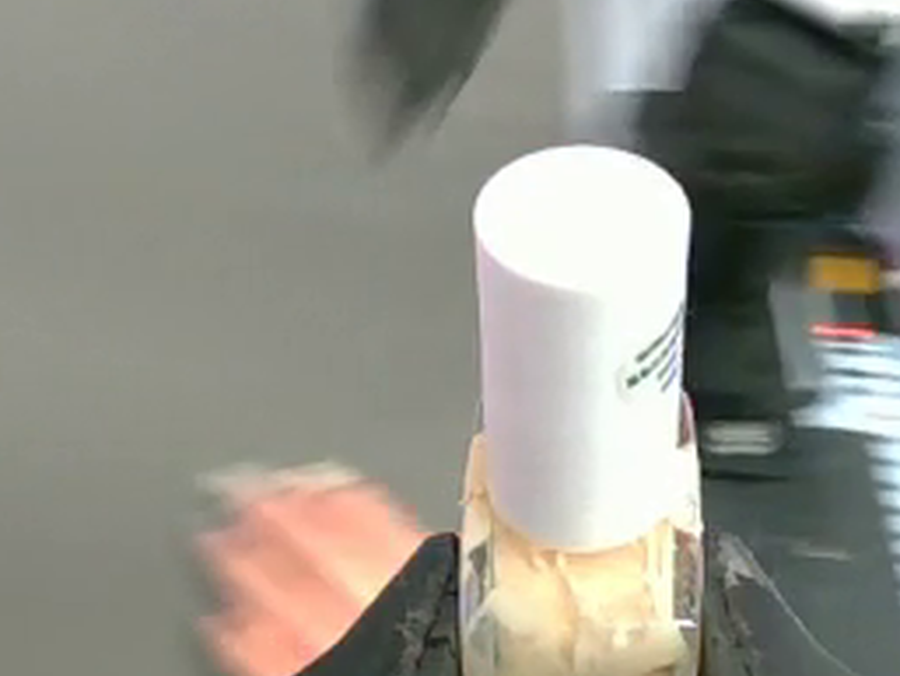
### Out of the small nail polish bottle and the white cap @ x=583, y=225, which is the smaller object in actual size?
white cap

### Hey, in this wrist-cam shot, is the white cap @ x=583, y=225 down or up from the small nail polish bottle?
up

